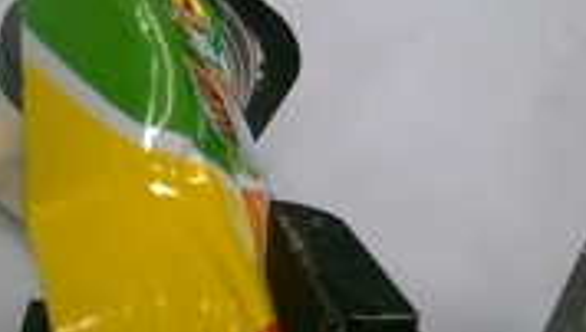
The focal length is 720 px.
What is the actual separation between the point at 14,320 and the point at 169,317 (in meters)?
0.186

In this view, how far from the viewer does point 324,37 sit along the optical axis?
1.143 feet

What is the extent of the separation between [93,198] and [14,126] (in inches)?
5.77

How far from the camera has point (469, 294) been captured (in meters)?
0.335

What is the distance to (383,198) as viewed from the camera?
33.0 centimetres

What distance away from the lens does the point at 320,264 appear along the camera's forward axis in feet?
0.288

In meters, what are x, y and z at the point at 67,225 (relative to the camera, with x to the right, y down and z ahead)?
(-0.021, 0.006, 0.066)

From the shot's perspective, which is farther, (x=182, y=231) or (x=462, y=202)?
(x=462, y=202)

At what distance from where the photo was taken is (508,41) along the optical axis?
1.355ft

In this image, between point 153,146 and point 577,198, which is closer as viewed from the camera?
point 153,146

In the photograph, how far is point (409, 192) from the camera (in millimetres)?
340

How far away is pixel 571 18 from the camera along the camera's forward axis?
17.58 inches

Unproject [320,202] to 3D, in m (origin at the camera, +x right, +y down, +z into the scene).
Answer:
(0.010, 0.016, 0.313)

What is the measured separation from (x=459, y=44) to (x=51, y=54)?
342 millimetres

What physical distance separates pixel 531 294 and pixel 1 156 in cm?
25.0

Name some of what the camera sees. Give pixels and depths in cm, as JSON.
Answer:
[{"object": "bag", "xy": [159, 287], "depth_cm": 6.3}]

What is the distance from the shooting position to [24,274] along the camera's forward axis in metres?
0.233
